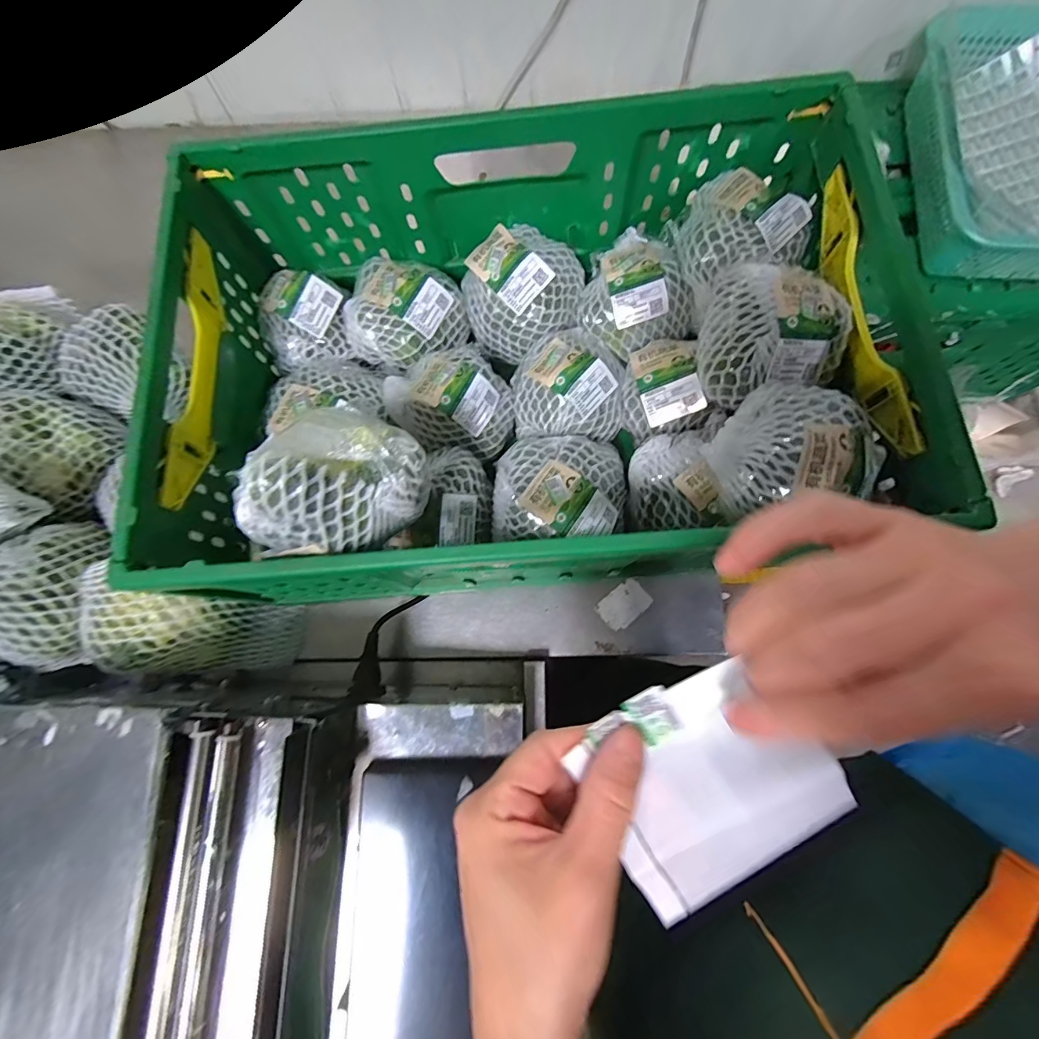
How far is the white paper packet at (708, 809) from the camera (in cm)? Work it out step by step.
Edge pixels: (632, 882), (832, 754)
Real size ≈ 9.8 cm
Size in the image = sqrt((832 - 632)^2 + (882 - 754)^2) = 237 px
Focal length ≈ 440 px
Distance = focal length * real size / size in the image = 440 * 9.8 / 237 = 18.2 cm
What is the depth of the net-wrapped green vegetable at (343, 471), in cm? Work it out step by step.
Edge pixels: (233, 491), (430, 490)
Real size ≈ 13.6 cm
Size in the image = sqrt((430 - 233)^2 + (491 - 490)^2) = 197 px
Distance = focal length * real size / size in the image = 440 * 13.6 / 197 = 30.4 cm
